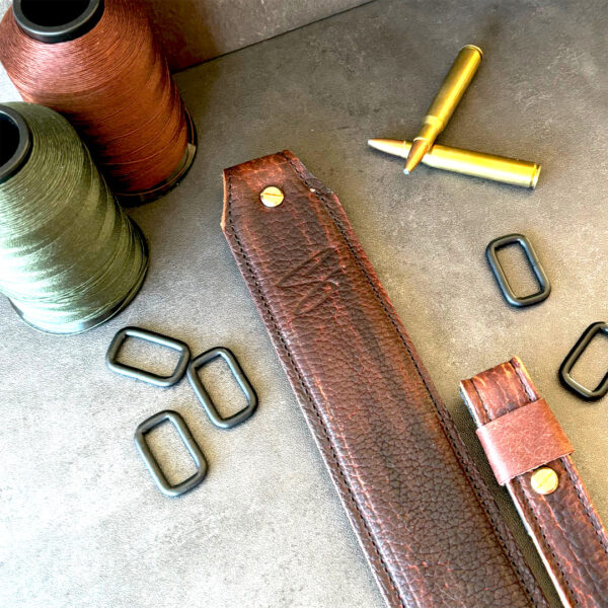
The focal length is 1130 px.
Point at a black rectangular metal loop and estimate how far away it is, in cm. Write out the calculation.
Location: (154, 462)
Endpoints: (153, 415), (188, 490)
Span in the image = sqrt((188 - 153)^2 + (490 - 415)^2) = 83 px
Real span: about 3.4 cm
Distance from the camera = focal length * real span / span in the image = 1130 * 3.4 / 83 = 46.3 cm
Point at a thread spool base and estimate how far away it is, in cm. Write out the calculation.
Location: (104, 316)
Endpoints: (43, 332), (147, 268)
Span in the image = sqrt((147 - 43)^2 + (332 - 268)^2) = 122 px
Real span: about 5.3 cm
Distance from the camera = focal length * real span / span in the image = 1130 * 5.3 / 122 = 49.1 cm
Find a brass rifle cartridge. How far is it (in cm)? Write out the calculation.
Location: (467, 161)
Endpoints: (368, 143), (536, 175)
Span in the image = sqrt((536 - 368)^2 + (175 - 143)^2) = 171 px
Real span: about 7.6 cm
Distance from the camera = focal length * real span / span in the image = 1130 * 7.6 / 171 = 50.2 cm
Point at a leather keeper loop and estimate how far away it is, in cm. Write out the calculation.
Location: (523, 441)
Endpoints: (486, 455), (560, 427)
Span in the image = sqrt((560 - 486)^2 + (455 - 427)^2) = 79 px
Real span: about 3.1 cm
Distance from the camera = focal length * real span / span in the image = 1130 * 3.1 / 79 = 44.3 cm
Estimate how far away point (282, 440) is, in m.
0.467
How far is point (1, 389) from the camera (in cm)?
48.5
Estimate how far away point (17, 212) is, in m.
0.418
